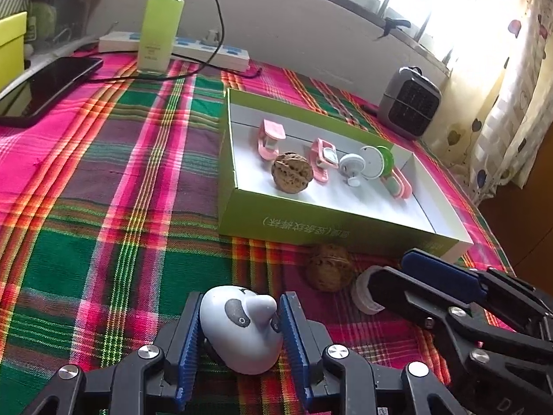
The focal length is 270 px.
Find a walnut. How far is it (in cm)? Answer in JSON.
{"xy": [291, 172], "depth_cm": 18.5}
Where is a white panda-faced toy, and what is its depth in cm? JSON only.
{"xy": [240, 326], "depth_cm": 10.2}
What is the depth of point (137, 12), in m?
0.422
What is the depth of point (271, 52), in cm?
53.3
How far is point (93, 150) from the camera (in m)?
0.178
